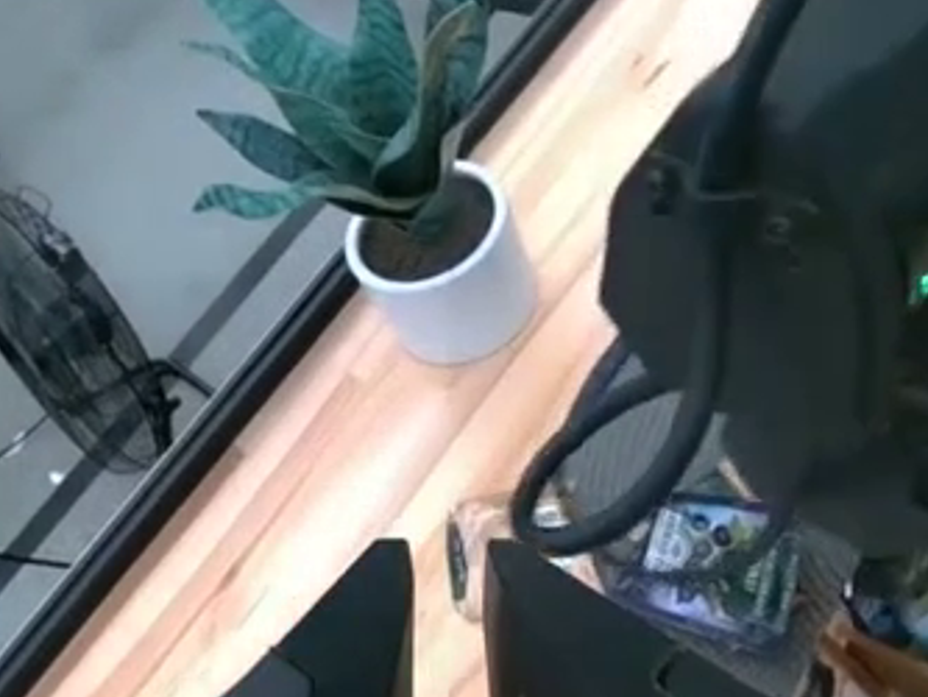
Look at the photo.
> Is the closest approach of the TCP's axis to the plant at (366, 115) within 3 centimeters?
Nope.
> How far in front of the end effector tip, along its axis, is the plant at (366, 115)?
About 367 millimeters.
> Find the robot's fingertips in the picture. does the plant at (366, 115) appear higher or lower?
Higher.
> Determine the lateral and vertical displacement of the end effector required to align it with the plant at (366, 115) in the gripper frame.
12 millimeters left / 49 millimeters up.
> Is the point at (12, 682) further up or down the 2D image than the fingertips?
Down.
